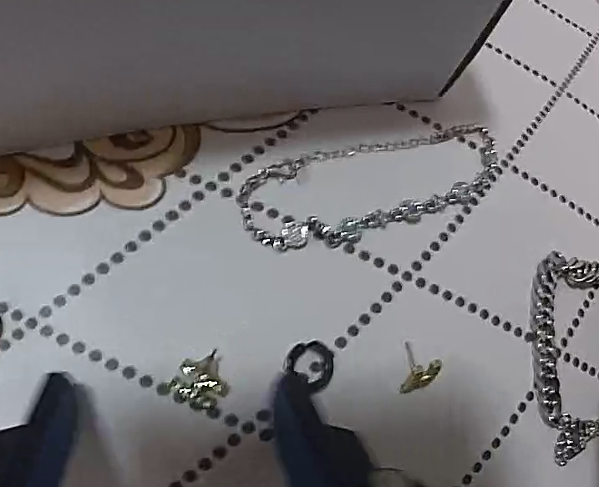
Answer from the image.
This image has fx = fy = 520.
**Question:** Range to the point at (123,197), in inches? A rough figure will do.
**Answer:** 5 inches.

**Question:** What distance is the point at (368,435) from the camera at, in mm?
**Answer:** 131 millimeters.

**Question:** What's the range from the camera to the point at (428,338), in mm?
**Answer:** 145 millimeters.

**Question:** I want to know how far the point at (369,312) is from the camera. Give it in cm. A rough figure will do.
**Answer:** 14 centimeters.

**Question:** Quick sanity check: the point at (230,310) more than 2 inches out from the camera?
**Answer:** Yes.

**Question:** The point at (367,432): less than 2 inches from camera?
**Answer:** No.

